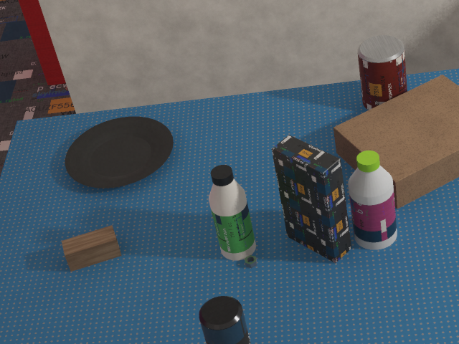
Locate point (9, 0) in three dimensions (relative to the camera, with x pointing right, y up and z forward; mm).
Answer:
(-770, 602, 3525)

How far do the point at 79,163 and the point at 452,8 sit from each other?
850mm

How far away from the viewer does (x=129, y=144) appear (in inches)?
66.45

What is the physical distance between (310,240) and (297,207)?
0.058 m

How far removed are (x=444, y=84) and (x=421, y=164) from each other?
0.633 ft

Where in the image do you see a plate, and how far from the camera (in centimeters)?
(119,152), 167.6 centimeters

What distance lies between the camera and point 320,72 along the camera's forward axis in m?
2.143

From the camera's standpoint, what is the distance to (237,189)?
138.1 cm

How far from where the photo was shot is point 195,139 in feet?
5.496

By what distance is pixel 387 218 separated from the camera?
4.544 feet

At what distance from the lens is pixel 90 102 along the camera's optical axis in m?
2.212

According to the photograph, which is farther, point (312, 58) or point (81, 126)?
point (312, 58)

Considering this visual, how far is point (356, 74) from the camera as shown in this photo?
2.146 meters

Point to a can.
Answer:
(381, 69)

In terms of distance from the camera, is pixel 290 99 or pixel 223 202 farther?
pixel 290 99

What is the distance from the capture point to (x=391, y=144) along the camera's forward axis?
1500 millimetres

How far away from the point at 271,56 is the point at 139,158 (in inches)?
22.36

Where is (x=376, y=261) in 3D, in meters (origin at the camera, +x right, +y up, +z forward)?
(0.205, -0.125, 1.399)

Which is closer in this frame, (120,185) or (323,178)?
(323,178)
